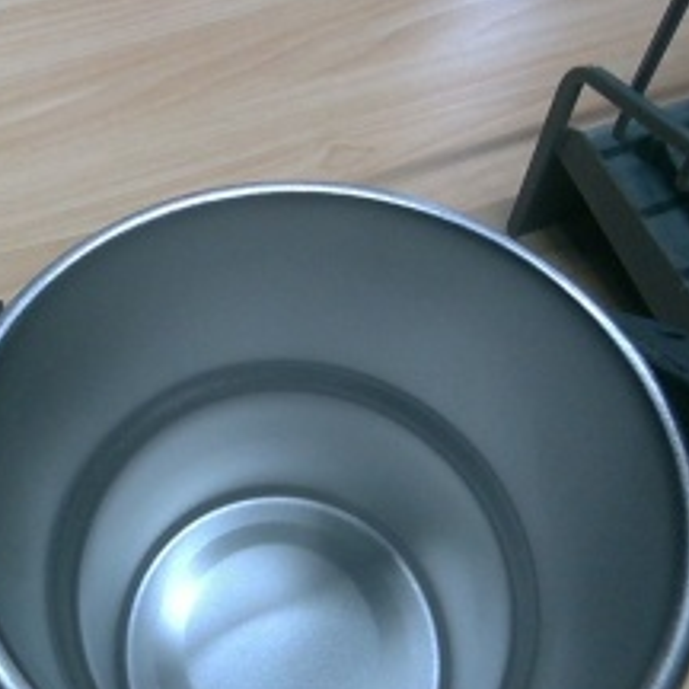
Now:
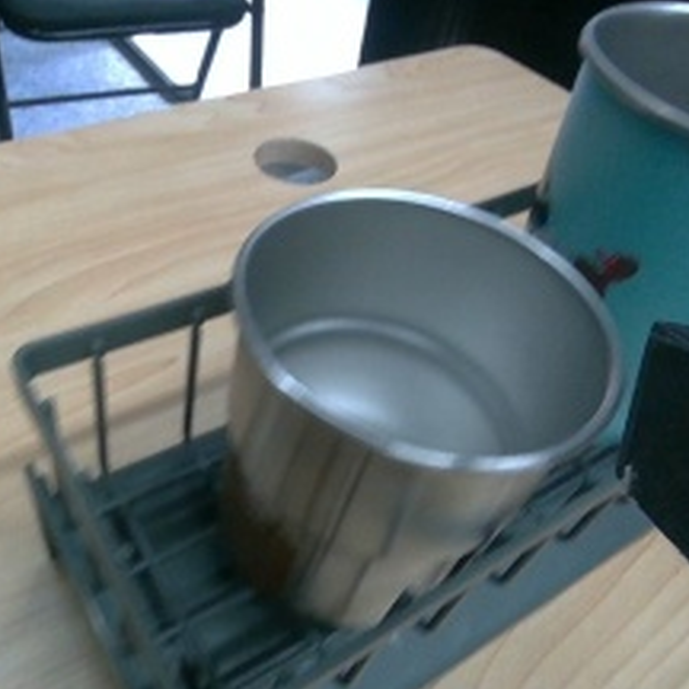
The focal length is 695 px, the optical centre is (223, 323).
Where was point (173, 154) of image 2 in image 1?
out of view
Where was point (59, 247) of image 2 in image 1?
out of view
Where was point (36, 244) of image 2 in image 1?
out of view
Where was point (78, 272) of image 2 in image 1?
[432, 16]
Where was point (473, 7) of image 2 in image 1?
out of view
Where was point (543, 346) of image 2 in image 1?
out of view
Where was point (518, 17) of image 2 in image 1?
out of view
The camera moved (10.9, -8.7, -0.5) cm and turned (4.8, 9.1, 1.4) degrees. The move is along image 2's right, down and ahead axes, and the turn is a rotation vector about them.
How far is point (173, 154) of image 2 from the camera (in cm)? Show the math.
Match in image 1: out of view, so can't triangulate
Depth ≈ 40.9 cm
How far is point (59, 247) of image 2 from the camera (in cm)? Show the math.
Match in image 1: out of view, so can't triangulate
Depth ≈ 34.2 cm
